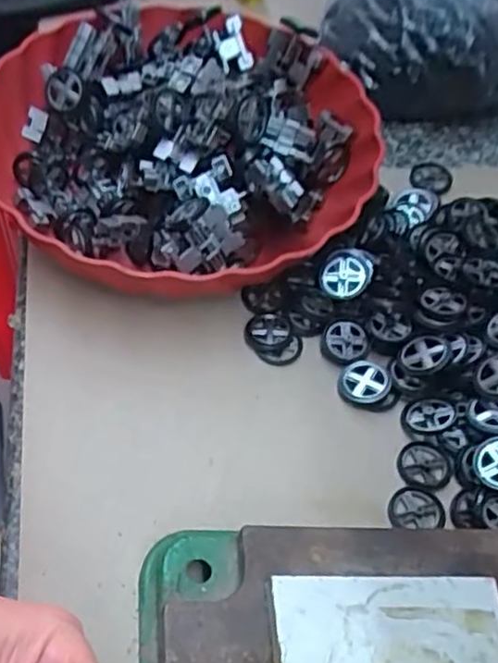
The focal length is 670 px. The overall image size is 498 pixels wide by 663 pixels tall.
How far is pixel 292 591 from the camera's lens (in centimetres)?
26.7

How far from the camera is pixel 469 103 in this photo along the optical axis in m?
0.542

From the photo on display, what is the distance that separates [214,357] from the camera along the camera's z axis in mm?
395

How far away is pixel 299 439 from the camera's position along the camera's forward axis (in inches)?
14.63

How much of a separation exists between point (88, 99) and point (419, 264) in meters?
0.236

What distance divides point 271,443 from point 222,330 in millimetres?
78

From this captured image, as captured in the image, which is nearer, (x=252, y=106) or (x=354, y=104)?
(x=252, y=106)

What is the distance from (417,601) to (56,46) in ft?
1.345

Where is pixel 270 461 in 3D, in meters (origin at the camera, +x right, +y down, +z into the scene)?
(0.010, 0.072, 0.359)

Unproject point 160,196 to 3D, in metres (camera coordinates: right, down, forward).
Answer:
(-0.058, -0.080, 0.425)

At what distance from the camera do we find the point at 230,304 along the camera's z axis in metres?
0.417

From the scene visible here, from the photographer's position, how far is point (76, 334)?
15.18 inches

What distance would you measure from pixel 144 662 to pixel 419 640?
11.4 centimetres

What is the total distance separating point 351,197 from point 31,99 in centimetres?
21.5

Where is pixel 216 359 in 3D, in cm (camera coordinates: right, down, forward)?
(-2.1, 1.8, 39.4)

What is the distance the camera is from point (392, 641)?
263mm

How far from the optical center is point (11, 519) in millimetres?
313

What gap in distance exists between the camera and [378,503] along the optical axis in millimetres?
356

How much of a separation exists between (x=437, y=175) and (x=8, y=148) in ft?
0.961
